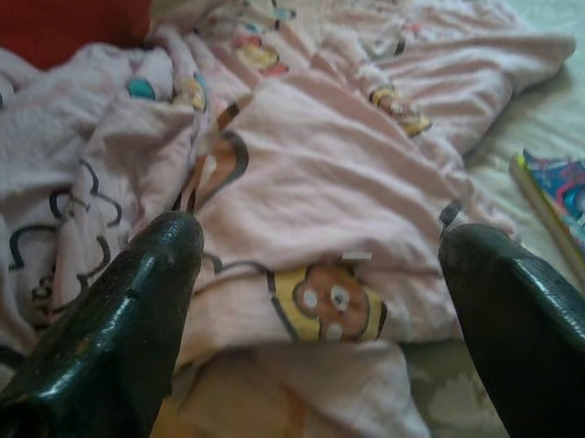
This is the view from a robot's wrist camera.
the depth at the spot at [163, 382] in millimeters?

roughly 76 mm

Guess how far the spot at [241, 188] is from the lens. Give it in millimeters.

roughly 247 mm

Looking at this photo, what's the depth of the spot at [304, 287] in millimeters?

roughly 205 mm

